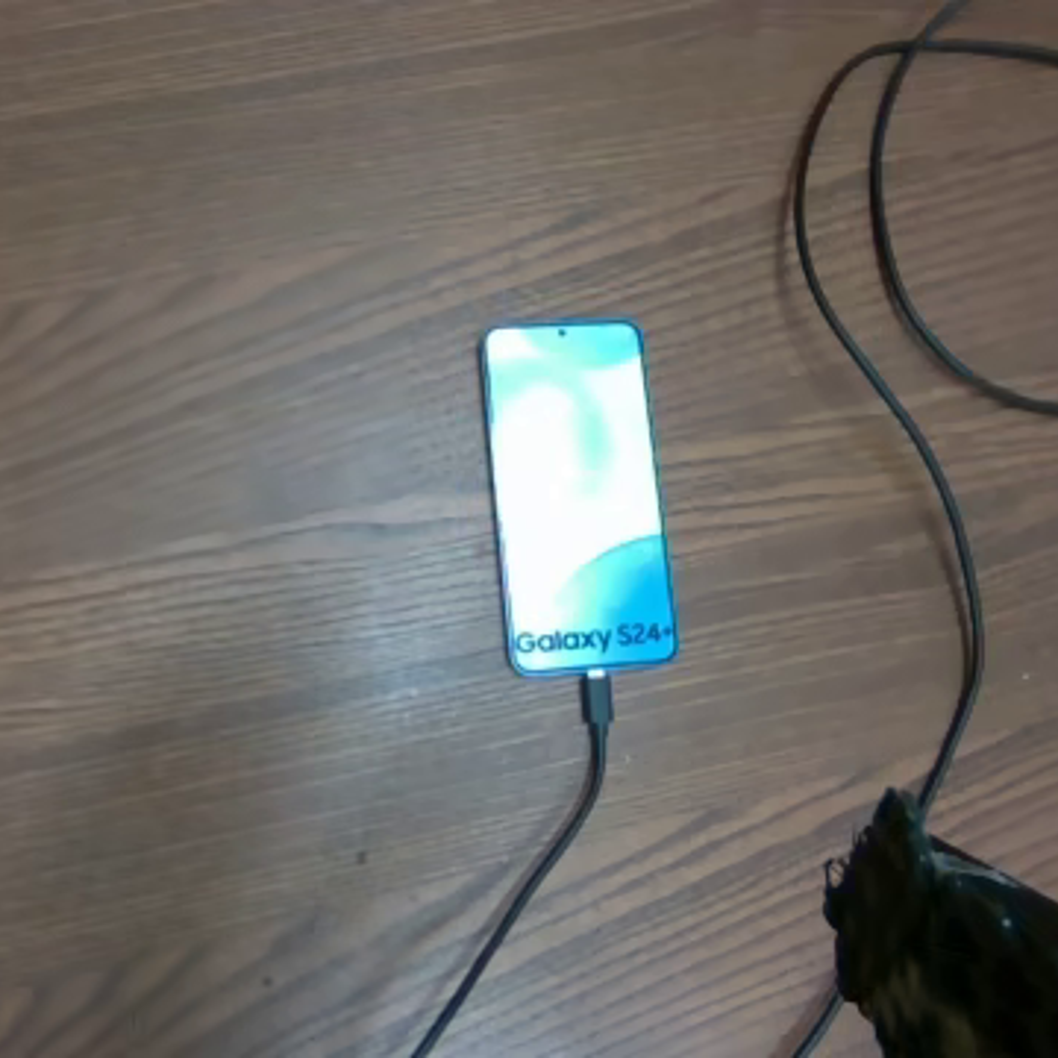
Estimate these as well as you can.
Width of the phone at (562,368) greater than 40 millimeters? Yes.
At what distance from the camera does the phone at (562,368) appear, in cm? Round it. 43 centimeters.
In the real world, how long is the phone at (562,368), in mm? I'd say 158 millimeters.
